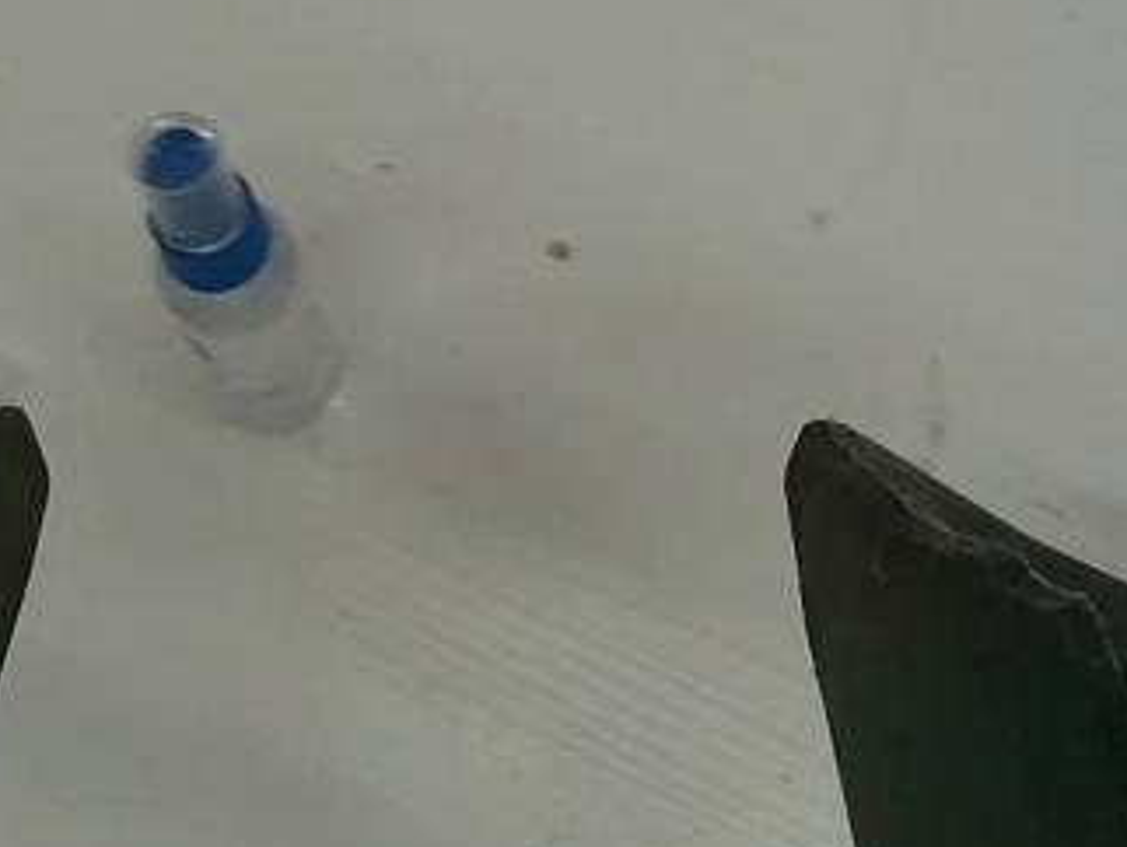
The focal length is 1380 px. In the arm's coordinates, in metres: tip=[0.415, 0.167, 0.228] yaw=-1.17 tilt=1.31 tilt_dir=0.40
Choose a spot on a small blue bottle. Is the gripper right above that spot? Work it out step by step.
Small blue bottle: pixel (215, 264)
Where the gripper would land: (462, 708)
Gap right in the picture ≈ -0.048 m
Gap up in the picture ≈ 0.072 m
Picture right, in the arm's axes = (cos(yaw), sin(yaw)) = (cos(-1.17), sin(-1.17)) = (0.390, -0.921)
Picture up, in the arm's axes = (-sin(yaw), cos(yaw)) = (0.921, 0.390)
Move = gap right * picture right + gap up * picture up = -0.048 * (0.390, -0.921) + 0.072 * (0.921, 0.390) = (0.048, 0.072) m
Goal = tip + move = (0.415, 0.167) + (0.048, 0.072) = (0.463, 0.239) m
Distance to move = sqrt(0.048^2 + 0.072^2) = 0.087 m
Lined up (within 0.02 m)? 0.087 >= 0.02, so no
